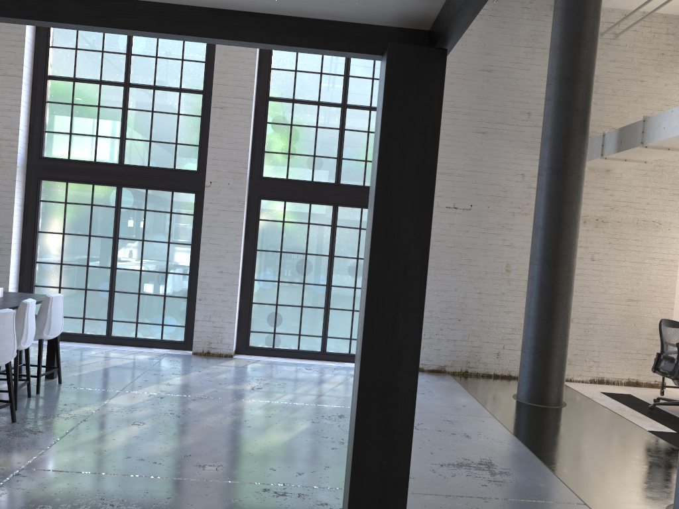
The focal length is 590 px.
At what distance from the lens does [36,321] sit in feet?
18.3

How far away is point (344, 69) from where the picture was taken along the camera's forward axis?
27.1ft

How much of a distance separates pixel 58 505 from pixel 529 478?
10.8 ft

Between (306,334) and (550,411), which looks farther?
(306,334)

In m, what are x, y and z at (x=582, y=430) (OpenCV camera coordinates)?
(2.44, 1.68, 5.91)

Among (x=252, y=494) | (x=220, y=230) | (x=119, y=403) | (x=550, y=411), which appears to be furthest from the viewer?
(x=220, y=230)

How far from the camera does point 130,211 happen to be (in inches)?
322

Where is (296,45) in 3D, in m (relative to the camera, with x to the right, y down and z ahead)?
(-0.12, -0.61, 1.64)

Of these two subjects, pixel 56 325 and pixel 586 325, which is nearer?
pixel 56 325

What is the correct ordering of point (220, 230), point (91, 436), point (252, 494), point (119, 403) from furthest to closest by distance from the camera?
1. point (220, 230)
2. point (119, 403)
3. point (91, 436)
4. point (252, 494)

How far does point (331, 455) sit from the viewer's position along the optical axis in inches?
182

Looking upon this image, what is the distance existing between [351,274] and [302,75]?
9.43 feet

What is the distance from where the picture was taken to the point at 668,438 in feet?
19.3

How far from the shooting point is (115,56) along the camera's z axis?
8.09m

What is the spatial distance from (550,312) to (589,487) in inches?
104

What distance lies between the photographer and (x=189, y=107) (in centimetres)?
817

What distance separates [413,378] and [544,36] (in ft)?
25.5

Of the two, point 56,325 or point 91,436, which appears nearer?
point 91,436

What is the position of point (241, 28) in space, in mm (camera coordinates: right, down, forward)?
(-274, -655, 1635)

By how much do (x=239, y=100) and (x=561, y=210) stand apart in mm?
4355

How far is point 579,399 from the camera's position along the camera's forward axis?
7.24 m

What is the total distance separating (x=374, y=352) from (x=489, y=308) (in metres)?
6.90

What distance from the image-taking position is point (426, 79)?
5.05ft
